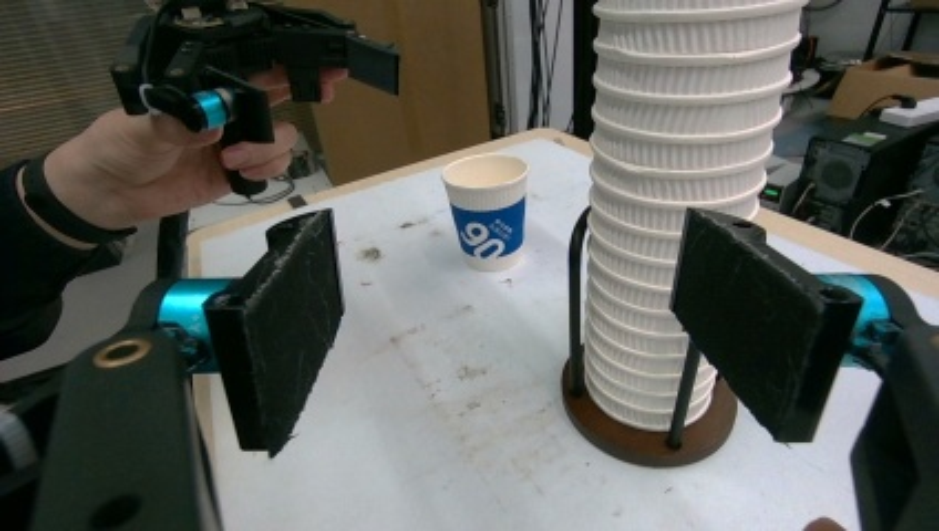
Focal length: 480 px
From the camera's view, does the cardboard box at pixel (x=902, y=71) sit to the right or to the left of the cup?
right

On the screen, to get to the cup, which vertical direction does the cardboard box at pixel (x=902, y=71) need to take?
down

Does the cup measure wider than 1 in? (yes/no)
Yes

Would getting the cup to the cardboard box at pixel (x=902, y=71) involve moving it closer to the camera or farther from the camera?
farther

